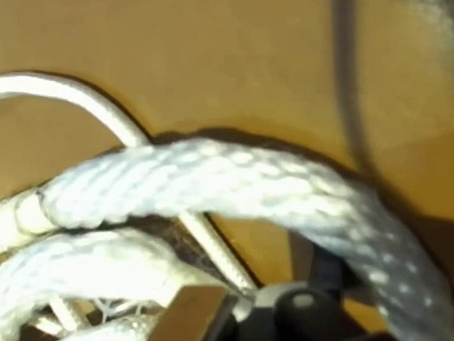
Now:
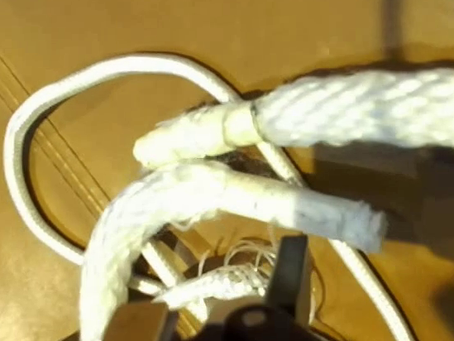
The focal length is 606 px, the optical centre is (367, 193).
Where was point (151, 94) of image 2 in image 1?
[55, 115]
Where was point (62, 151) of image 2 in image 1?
out of view
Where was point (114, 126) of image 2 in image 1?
[19, 143]
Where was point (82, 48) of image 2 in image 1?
out of view
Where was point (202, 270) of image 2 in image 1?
[109, 317]
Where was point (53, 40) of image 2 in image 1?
out of view
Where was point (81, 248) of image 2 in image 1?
out of view
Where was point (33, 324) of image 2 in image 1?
out of view
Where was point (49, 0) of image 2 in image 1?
out of view
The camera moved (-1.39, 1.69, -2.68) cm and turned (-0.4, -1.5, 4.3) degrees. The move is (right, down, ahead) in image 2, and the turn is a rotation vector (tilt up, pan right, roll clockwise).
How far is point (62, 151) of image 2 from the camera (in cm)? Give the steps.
Same point in image 1: out of view, so can't triangulate
Depth ≈ 23.5 cm
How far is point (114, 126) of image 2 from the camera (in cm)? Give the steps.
Same point in image 1: (19, 143)
Lens distortion: small
Corrected for the turn = (19, 143) rotated by (0.4, 1.5, -4.3) degrees = (37, 165)
Parallax in x = 37 - 114 = -77 px
Pixels from centre = 37 - 367 = -330 px
Depth = (focal length · move right - pixels from centre · move ahead) / parallax = (606 · (-1.39) - (-330) · (-2.68)) / (-77) = (-842.34 - 884.4) / (-77) = -1726.74 / (-77) = 22.4 cm
